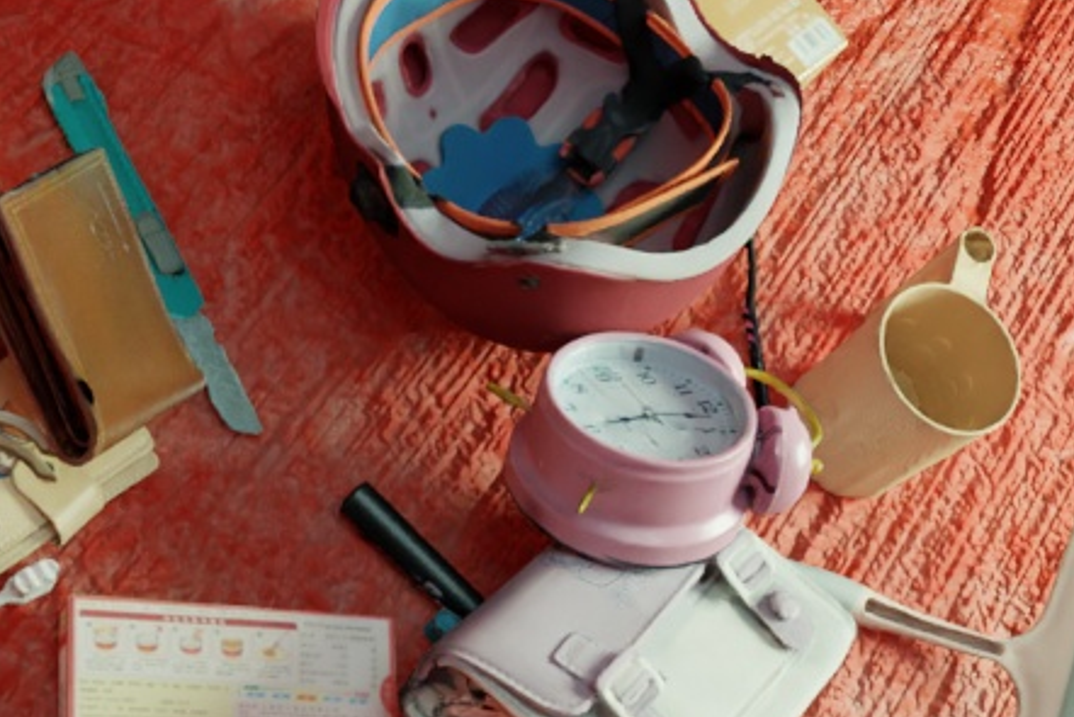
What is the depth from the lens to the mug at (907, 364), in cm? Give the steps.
Opposite edges: (989, 233), (827, 493)
Actual size parallel to the image plane ≈ 16.2 cm
Apparent size = √((989 − 827)² + (493 − 233)²) = 306 px
Focal length ≈ 2230 px
Distance from the camera = focal length × actual size / apparent size = 2230 × 16.2 / 306 = 118.1 cm
